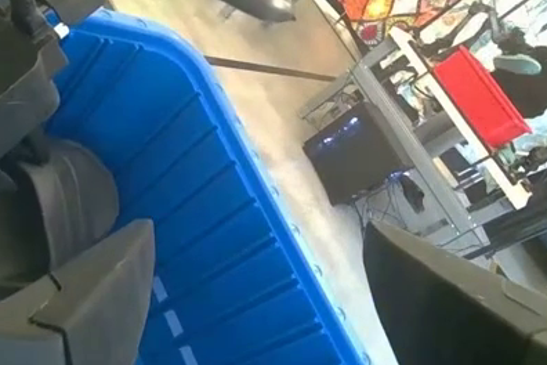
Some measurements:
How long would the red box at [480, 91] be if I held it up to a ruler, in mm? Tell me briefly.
The real-world length of the red box at [480, 91] comes to approximately 584 mm.

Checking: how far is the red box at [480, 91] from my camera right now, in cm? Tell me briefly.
Seen from the camera, the red box at [480, 91] lies at a depth of 245.6 cm.

